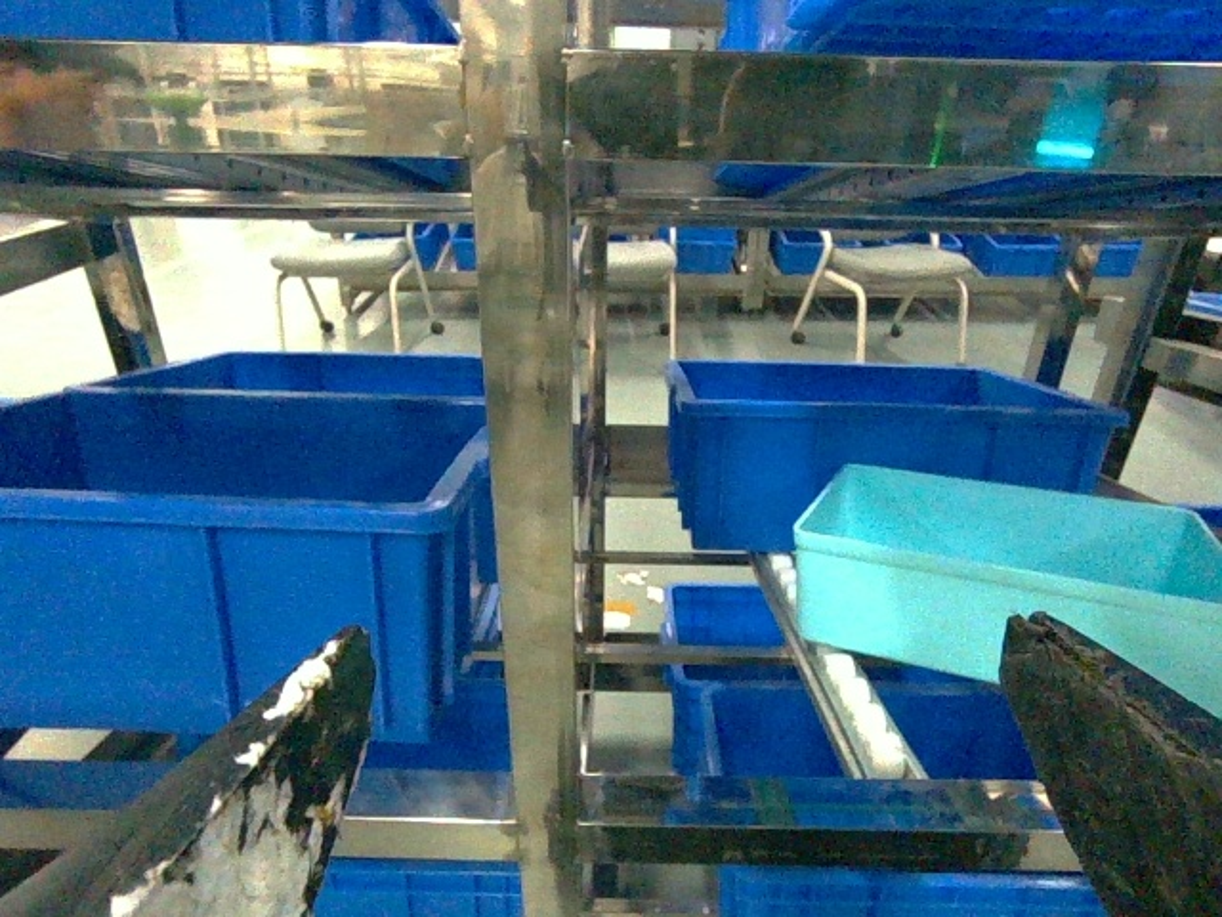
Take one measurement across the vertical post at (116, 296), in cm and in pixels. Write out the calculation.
Actual size ≈ 7.4 cm
Endpoints: (95, 302), (145, 288)
Size in pixels = √((145 - 95)² + (302 - 288)²) = 52 px
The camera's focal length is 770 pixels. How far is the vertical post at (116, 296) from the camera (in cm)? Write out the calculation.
Distance = focal length × actual size / size in pixels = 770 × 7.4 / 52 = 109.6 cm
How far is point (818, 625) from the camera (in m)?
0.650
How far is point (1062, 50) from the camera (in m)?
0.307
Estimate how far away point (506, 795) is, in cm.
48.2
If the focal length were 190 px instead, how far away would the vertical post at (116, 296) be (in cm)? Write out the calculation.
Distance = focal length × actual size / size in pixels = 190 × 7.4 / 52 = 27.0 cm
